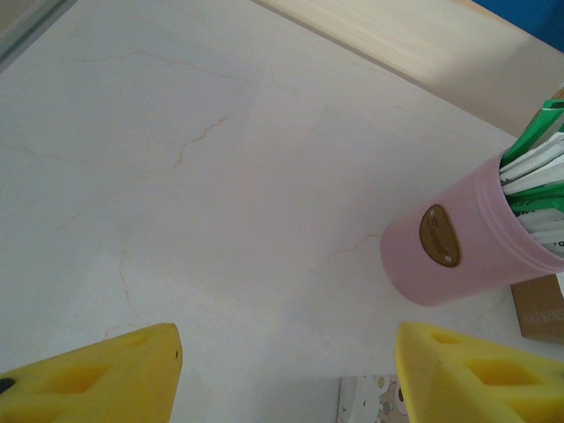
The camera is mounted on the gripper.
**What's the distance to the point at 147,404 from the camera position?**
7 centimetres

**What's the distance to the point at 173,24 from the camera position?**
42 centimetres

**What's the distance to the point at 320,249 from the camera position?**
36 centimetres

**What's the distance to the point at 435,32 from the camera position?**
49 centimetres

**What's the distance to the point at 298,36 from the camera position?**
50 centimetres

